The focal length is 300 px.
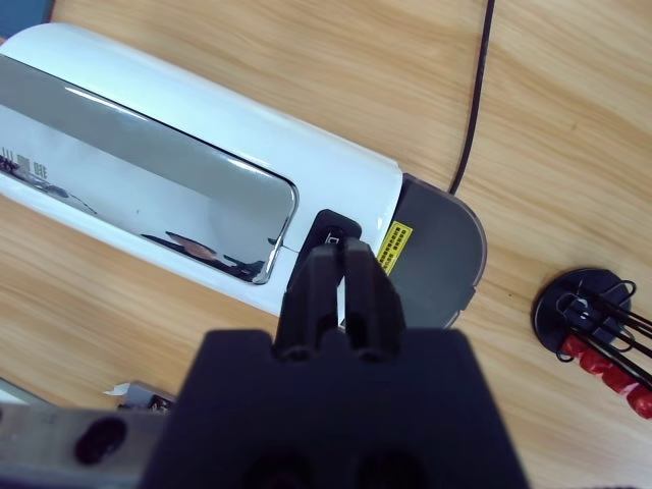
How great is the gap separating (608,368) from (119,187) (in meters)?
0.406

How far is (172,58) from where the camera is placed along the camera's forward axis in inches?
12.41

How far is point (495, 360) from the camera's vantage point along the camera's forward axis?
37.5cm

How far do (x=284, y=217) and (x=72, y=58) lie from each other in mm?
116

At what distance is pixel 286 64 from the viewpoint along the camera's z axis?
1.019ft

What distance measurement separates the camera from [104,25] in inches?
12.25

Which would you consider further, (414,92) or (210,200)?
(414,92)

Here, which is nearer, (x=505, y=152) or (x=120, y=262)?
(x=505, y=152)

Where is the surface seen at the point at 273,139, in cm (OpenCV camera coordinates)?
(-2.6, -5.2, 13.1)

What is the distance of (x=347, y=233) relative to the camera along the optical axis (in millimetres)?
128

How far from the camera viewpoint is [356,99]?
0.314 meters

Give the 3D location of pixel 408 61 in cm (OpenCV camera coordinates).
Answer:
(7.4, -19.8, 30.3)

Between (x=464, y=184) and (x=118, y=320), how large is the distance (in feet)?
1.501

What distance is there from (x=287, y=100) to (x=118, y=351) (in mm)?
390

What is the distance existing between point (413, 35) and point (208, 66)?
212 mm

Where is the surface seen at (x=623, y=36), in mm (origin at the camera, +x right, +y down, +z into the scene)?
(289, -222, 283)

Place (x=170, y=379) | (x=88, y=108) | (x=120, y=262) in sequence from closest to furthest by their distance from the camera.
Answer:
(x=88, y=108), (x=120, y=262), (x=170, y=379)

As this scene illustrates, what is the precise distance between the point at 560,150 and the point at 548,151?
0.50 inches

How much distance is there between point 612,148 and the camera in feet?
1.015

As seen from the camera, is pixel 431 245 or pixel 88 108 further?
pixel 431 245

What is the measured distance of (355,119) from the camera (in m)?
0.319

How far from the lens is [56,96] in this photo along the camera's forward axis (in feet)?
0.398

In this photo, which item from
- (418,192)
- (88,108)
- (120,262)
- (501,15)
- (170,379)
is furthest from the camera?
(170,379)
